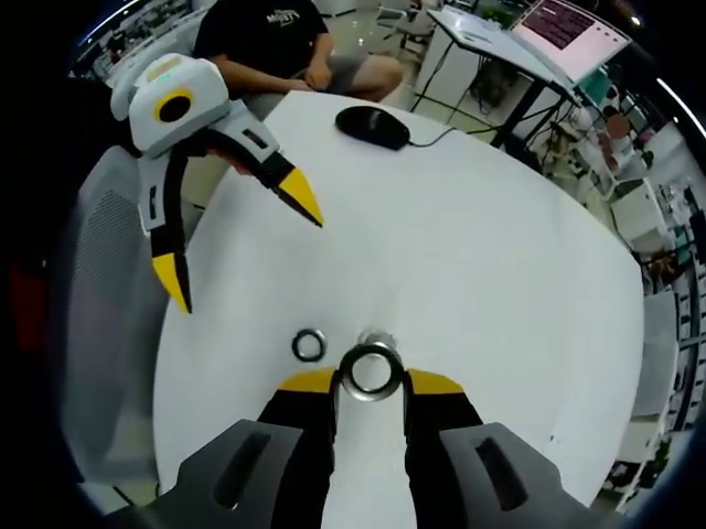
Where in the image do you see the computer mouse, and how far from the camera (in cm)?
<372, 120>, 27.8 cm
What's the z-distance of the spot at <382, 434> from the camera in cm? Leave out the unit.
20.1
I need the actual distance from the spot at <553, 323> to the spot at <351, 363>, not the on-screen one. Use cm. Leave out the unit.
32.4
